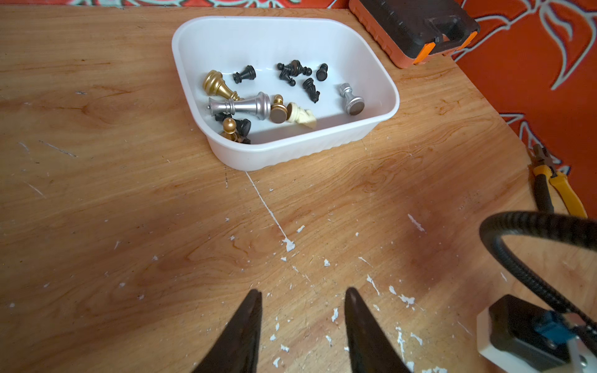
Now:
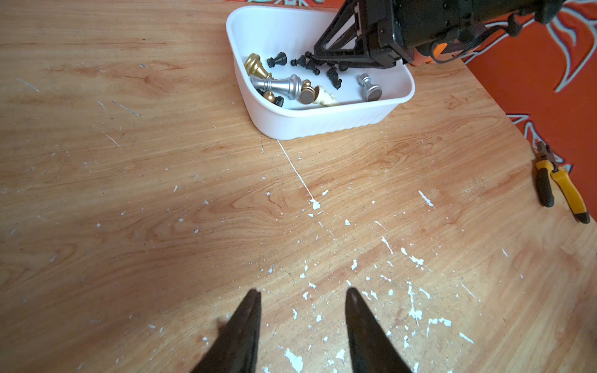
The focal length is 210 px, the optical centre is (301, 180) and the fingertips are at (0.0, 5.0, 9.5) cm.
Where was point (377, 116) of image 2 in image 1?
[359, 134]
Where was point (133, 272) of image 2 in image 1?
[55, 364]
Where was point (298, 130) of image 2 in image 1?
[265, 161]
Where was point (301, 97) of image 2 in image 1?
[271, 116]
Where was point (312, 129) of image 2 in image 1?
[283, 157]
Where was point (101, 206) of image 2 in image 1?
[17, 279]
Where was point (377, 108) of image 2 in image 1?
[357, 128]
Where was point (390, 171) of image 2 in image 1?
[376, 194]
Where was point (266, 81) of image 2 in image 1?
[229, 103]
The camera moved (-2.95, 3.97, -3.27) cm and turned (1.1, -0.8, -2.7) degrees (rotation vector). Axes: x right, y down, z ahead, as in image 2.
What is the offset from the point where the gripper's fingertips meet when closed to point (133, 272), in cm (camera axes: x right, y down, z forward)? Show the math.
Match in image 1: (55, 364)
Lens distortion: small
Corrected for the turn = (55, 364) rotated by (-1.1, 0.8, 2.7) degrees = (49, 356)
Disparity in x = 49 - 133 = -84 px
Pixels from centre = 49 - 301 = -252 px
Depth = (focal length * move right - pixels from centre * move ahead) / disparity = (210 * (-2.95) - (-252) * (-3.27)) / (-84) = (-619.5 - 824.04) / (-84) = -1443.54 / (-84) = 17.2 cm
Right of the camera ≈ -13.9 cm
Down from the camera ≈ 7.1 cm
Offset = (right, down, depth) - fingertips = (-13.9, 7.1, 17.2) - (0.0, 5.0, 9.5) = (-13.9, 2.1, 7.7) cm
Between the fingers? no
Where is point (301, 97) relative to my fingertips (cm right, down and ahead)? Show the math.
Match in image 1: (271, 116)
Lens distortion: small
Corrected for the turn = (271, 116) rotated by (-1.1, 0.8, 2.7) degrees = (277, 119)
Disparity in x = 277 - 301 = -24 px
Pixels from centre = 277 - 301 = -24 px
Depth = (focal length * move right - pixels from centre * move ahead) / disparity = (210 * (-2.95) - (-24) * (-3.27)) / (-24) = (-619.5 - 78.48) / (-24) = -697.98 / (-24) = 29.1 cm
Right of the camera ≈ -0.1 cm
Down from the camera ≈ -10.8 cm
Offset = (right, down, depth) - fingertips = (-0.1, -10.8, 29.1) - (0.0, 5.0, 9.5) = (-0.1, -15.8, 19.6) cm
Between the fingers? no
